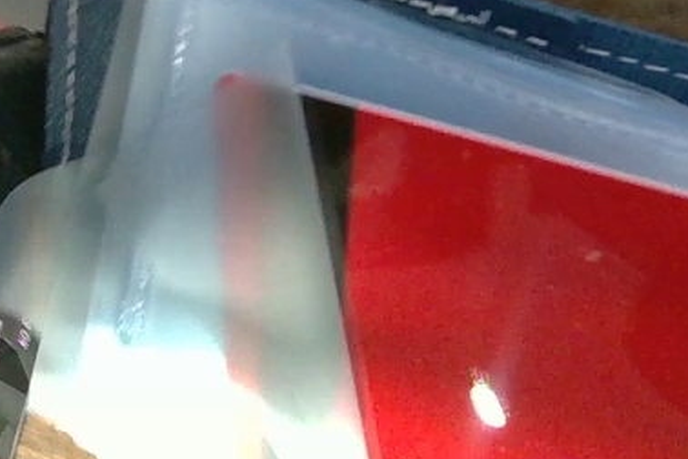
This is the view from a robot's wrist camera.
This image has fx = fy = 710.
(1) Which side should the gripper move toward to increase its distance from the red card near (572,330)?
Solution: left
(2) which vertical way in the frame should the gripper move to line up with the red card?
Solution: up
